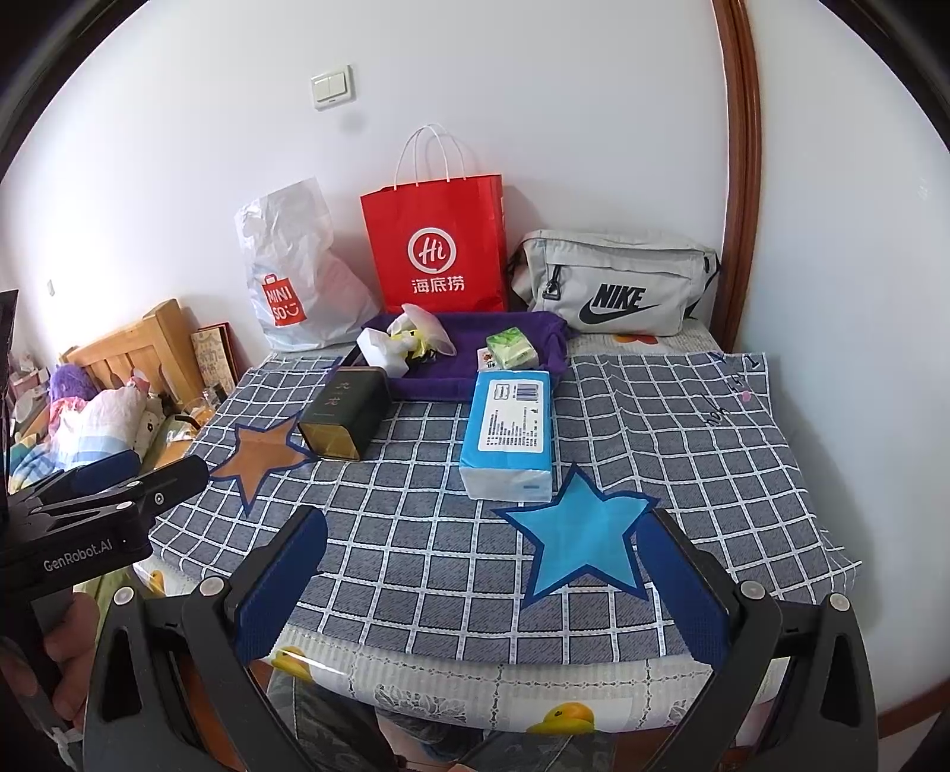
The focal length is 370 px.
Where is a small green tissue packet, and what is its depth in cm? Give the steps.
Location: (509, 347)
Endpoints: (496, 361), (529, 342)
Size in pixels = √((529 − 496)² + (361 − 342)²) = 38 px
Actual size ≈ 5.6 cm
Distance = focal length × actual size ÷ size in pixels = 370 × 5.6 ÷ 38 = 54.5 cm
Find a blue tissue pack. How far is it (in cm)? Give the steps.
Location: (506, 446)
Endpoints: (464, 436), (551, 436)
Size in pixels = 551 − 464 = 87 px
Actual size ≈ 8.9 cm
Distance = focal length × actual size ÷ size in pixels = 370 × 8.9 ÷ 87 = 37.9 cm
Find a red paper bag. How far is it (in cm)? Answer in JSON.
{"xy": [437, 234], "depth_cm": 56.4}
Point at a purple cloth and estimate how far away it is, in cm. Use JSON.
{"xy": [545, 331], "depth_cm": 58.5}
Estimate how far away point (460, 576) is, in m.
0.310
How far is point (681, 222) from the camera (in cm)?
60.1
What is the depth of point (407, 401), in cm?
51.8
